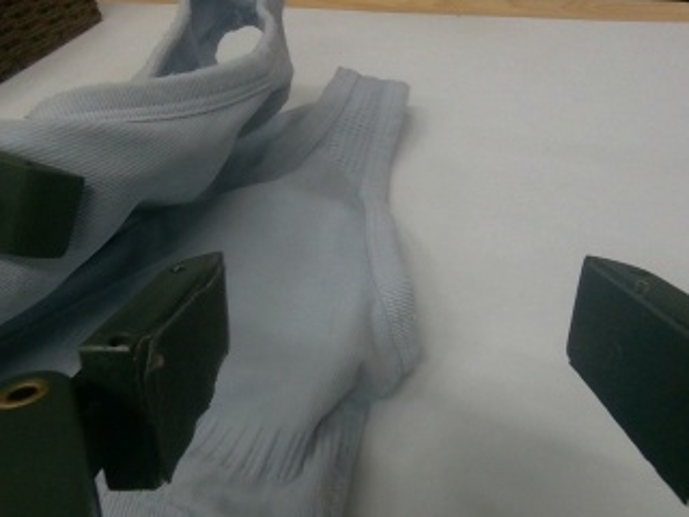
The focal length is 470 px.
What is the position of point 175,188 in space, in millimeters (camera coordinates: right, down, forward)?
(-74, -31, 205)

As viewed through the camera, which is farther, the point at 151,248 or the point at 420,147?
the point at 420,147

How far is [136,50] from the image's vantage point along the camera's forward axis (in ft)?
1.384

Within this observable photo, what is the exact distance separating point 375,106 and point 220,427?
203 millimetres

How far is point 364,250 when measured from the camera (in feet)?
0.656

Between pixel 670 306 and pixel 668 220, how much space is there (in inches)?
7.26

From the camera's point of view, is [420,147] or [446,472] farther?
[420,147]

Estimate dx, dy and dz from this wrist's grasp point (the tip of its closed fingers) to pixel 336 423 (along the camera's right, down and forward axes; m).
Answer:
(-0.013, 0.052, 0.054)

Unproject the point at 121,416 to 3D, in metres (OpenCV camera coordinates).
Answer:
(-0.031, 0.022, 0.066)

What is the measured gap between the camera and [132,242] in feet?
0.728

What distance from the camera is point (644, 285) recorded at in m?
0.078

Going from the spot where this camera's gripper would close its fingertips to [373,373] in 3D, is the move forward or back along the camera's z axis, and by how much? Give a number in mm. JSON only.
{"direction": "forward", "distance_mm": 63}

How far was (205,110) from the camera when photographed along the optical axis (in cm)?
20.1

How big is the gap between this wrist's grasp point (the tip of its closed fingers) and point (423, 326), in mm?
92

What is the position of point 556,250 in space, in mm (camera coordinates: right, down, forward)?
(99, -4, 217)

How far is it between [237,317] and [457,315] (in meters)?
0.092

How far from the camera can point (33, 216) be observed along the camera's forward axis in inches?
3.85

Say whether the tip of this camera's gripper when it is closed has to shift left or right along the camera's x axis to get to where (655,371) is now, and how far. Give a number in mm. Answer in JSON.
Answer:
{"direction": "right", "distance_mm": 37}

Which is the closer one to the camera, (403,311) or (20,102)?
(403,311)

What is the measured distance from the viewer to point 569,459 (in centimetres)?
15.7

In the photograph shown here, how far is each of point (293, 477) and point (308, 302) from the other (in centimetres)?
6.5

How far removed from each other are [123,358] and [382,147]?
0.220 metres

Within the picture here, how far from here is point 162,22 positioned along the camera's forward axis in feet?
1.509

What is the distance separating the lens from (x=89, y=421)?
6.6cm

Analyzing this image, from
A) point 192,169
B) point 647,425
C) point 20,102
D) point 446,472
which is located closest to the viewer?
point 647,425

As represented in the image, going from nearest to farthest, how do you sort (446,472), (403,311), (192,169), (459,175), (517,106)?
1. (446,472)
2. (403,311)
3. (192,169)
4. (459,175)
5. (517,106)

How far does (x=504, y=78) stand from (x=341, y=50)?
133 mm
